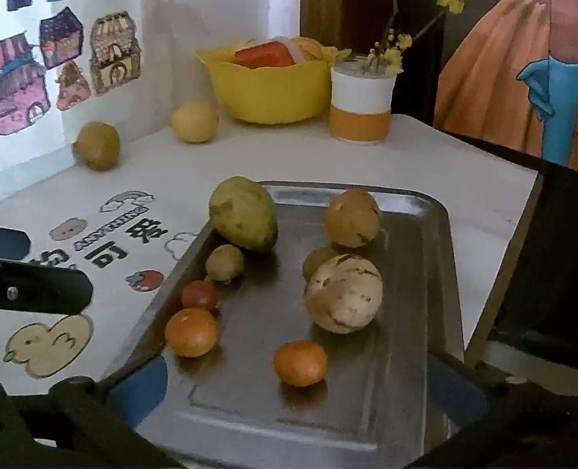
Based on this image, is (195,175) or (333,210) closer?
(333,210)

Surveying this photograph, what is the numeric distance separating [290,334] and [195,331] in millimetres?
62

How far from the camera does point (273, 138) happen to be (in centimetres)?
55.4

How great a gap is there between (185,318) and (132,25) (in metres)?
0.42

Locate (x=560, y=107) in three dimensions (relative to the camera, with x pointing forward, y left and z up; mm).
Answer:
(686, -531, 257)

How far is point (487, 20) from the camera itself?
676mm

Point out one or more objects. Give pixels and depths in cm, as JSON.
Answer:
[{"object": "small tomato", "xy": [200, 296], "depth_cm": 27.9}, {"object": "pale melon", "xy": [343, 294], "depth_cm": 24.3}, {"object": "green-yellow mango", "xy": [243, 221], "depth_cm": 32.3}, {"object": "white-and-orange cup", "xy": [361, 103], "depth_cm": 50.5}, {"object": "brown round fruit", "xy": [96, 145], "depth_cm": 46.0}, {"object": "yellow bowl", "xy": [270, 91], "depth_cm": 52.7}]

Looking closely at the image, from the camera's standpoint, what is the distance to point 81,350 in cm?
25.8

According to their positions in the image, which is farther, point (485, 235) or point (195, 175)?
point (195, 175)

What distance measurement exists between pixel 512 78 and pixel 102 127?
725mm

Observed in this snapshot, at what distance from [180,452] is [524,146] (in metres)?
0.84

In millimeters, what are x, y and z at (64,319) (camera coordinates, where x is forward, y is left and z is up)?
(280, 167, -62)

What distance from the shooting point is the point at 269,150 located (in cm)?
52.3

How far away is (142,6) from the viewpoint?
0.48 metres

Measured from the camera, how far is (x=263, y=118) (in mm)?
564

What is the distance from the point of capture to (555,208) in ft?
2.60

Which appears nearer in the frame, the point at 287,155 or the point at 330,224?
the point at 330,224

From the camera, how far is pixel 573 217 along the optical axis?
77.8cm
